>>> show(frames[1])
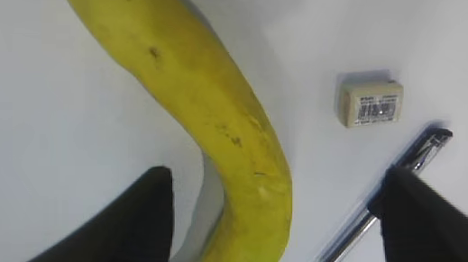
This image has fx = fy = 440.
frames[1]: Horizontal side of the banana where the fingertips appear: right
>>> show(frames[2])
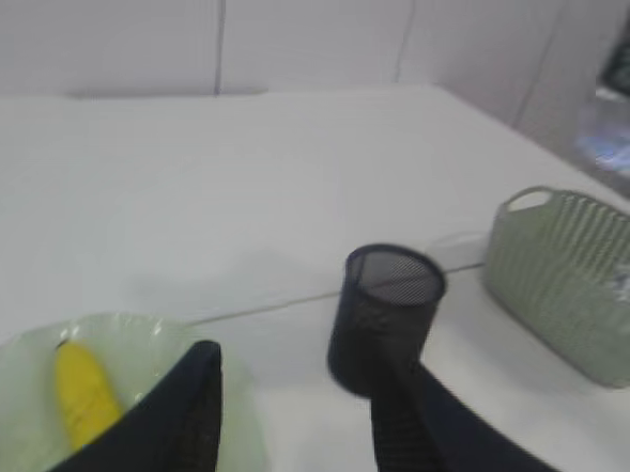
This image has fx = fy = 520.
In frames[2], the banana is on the left.
